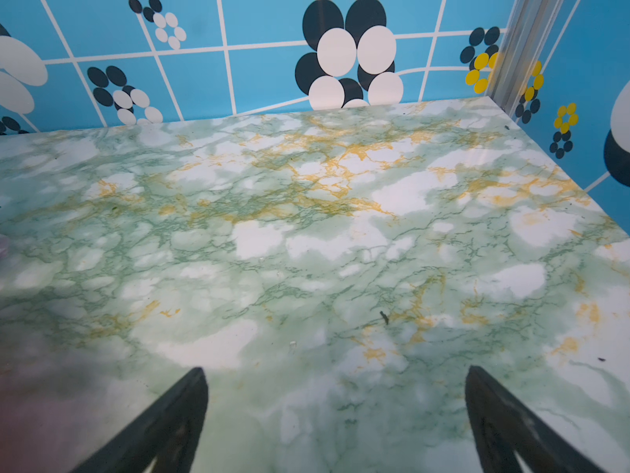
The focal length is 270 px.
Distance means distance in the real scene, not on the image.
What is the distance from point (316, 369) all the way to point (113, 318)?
5.91 inches

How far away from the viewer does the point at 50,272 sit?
0.234m

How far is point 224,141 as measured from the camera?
0.342 meters

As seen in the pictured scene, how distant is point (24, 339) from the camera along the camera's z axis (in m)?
0.198

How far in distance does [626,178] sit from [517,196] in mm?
122

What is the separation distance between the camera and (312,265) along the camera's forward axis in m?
0.209

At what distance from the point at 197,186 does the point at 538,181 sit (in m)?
0.345

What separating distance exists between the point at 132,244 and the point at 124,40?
11.34 inches

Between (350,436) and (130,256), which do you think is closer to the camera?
(350,436)

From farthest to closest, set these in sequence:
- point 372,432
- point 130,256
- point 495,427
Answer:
point 130,256, point 372,432, point 495,427

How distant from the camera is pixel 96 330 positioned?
196mm

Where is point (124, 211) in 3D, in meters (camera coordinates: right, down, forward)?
(-0.185, -0.023, 0.274)

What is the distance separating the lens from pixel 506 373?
0.147m

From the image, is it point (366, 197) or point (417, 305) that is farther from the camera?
point (366, 197)

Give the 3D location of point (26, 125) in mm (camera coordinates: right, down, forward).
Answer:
(-441, -161, 440)

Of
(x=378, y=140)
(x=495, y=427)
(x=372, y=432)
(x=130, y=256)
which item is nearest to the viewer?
(x=495, y=427)

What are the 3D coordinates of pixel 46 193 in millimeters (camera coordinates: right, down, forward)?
(-285, -44, 306)

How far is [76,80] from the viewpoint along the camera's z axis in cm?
39.5

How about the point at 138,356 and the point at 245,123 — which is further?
the point at 245,123

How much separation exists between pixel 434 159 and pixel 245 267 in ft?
0.723

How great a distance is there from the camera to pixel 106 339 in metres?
0.191

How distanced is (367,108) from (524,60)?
22.1 cm

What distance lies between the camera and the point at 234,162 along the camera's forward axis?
31.0cm
